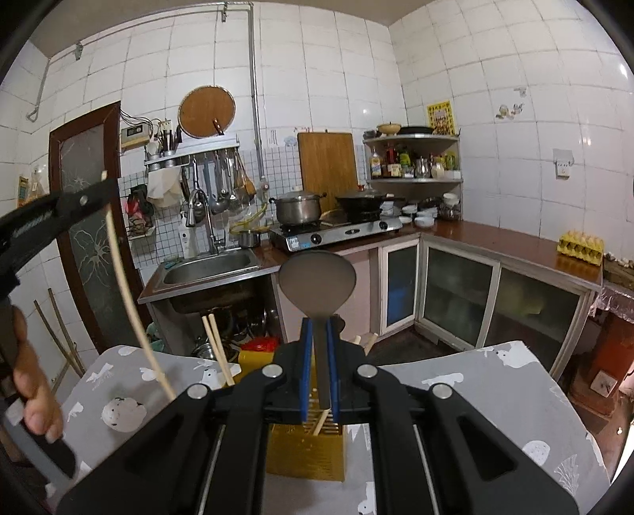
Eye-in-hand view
(1) the depth at the yellow utensil box at <305, 452>?
(A) 20.1 cm
(B) 9.9 cm
Solution: A
(2) the point at <486, 194> further than 70 cm from cam
(A) No
(B) Yes
Solution: B
(3) the camera and the gas stove at <341, 231> more than 300 cm apart?
(A) Yes
(B) No
Solution: B
(4) How long would a straight line from the point at <179, 79> to the yellow utensil box at <305, 452> be?
(A) 274.7 cm
(B) 123.1 cm
(C) 410.4 cm
(D) 183.9 cm
Solution: D
(5) What is the distance between the camera and the point at <284, 56>?
(A) 27.9 cm
(B) 128.6 cm
(C) 59.9 cm
Solution: B
(6) What's the camera depth reading for the point at <498, 351>?
(A) 72.5 cm
(B) 38.3 cm
(C) 137.4 cm
Solution: B
(7) Depth to the point at <233, 61>, please.
(A) 168.8 cm
(B) 116.3 cm
(C) 80.1 cm
Solution: B
(8) What depth would a depth sensor at the camera report for the point at <472, 307>?
(A) 14.0 cm
(B) 56.6 cm
(C) 28.2 cm
(D) 113.7 cm
Solution: D
